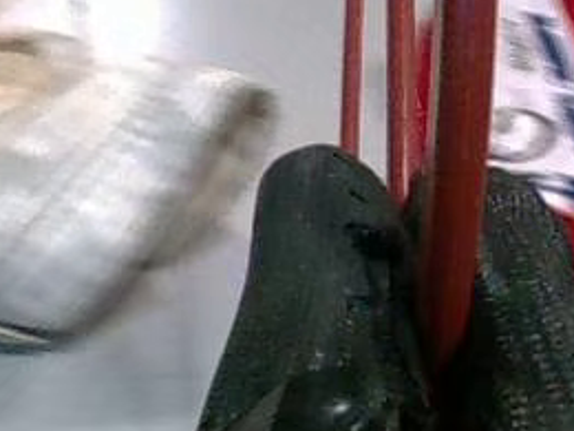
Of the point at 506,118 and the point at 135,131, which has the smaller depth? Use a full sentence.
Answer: Depth-wise, of the point at 506,118 and the point at 135,131, the nearer is the point at 135,131.
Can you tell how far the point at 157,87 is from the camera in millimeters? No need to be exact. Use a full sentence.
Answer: The z-distance from the camera to the point at 157,87 is 310 mm.
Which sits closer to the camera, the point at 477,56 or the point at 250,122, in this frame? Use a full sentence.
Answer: Measured from the camera, the closer of the point at 477,56 and the point at 250,122 is the point at 477,56.
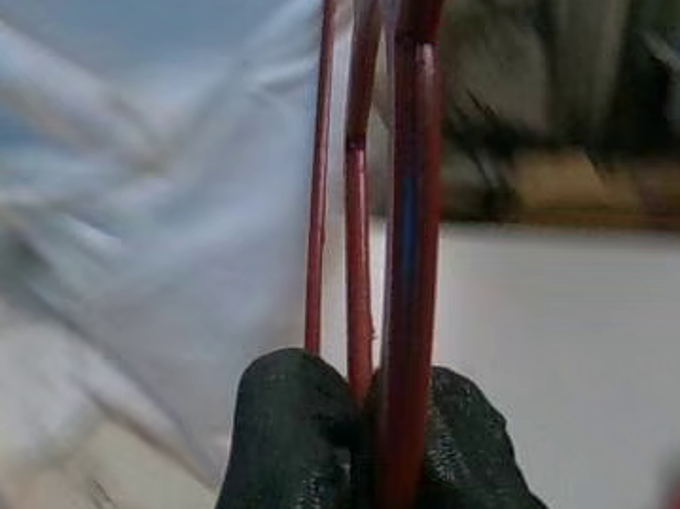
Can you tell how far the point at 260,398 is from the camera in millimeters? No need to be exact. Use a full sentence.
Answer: The z-distance from the camera to the point at 260,398 is 78 mm.
